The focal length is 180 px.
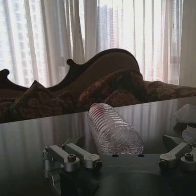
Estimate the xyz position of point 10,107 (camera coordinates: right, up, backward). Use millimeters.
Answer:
(-617, -68, -1293)

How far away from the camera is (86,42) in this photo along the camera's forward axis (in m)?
2.338

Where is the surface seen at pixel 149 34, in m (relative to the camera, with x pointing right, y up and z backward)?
(0.810, 1.000, -2.663)

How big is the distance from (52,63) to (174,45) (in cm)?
204.3

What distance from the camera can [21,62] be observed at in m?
2.092

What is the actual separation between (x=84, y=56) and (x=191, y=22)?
145.1 centimetres

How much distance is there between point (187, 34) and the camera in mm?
2212

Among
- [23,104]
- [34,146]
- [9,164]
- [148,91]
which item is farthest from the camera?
[148,91]

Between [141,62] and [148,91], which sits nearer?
[148,91]

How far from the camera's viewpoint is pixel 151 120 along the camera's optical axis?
0.450m

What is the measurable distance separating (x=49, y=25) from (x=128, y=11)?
1.136 metres

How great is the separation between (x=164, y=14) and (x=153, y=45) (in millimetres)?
536

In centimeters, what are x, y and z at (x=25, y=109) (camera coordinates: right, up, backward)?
(-50.3, -8.0, -127.4)

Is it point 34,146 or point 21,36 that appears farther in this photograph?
point 21,36

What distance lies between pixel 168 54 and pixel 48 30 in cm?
194.0

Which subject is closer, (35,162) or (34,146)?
(35,162)

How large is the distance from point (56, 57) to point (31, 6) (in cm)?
60.9

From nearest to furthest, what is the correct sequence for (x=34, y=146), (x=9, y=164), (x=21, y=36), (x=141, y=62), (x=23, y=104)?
(x=9, y=164) < (x=34, y=146) < (x=23, y=104) < (x=21, y=36) < (x=141, y=62)

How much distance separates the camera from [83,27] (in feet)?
7.491

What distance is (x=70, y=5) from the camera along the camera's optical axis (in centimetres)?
217.9

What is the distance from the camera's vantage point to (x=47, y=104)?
4.379 ft

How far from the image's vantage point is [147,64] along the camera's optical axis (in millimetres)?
2737

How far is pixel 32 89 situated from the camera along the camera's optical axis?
137.3cm
